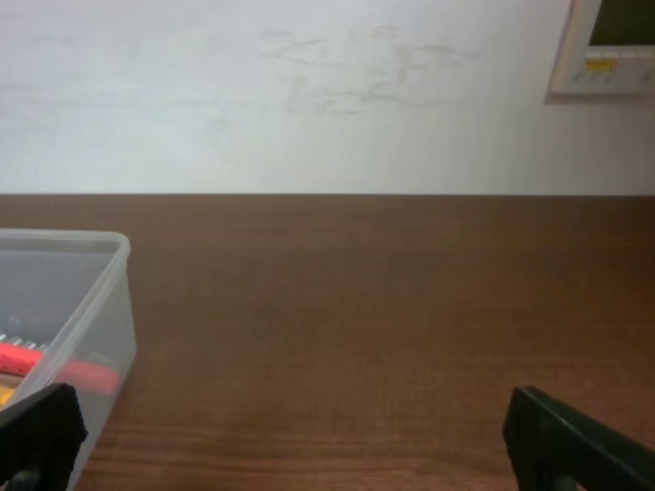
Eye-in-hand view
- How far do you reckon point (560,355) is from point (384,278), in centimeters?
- ~16.1 cm
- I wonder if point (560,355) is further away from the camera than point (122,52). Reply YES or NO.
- NO
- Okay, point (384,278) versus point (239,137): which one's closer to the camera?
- point (384,278)
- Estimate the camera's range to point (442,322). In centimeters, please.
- ~39.3 cm
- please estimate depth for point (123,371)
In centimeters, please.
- ~30.3 cm
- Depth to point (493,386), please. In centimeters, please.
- ~33.2 cm
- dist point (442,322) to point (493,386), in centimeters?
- ~7.4 cm
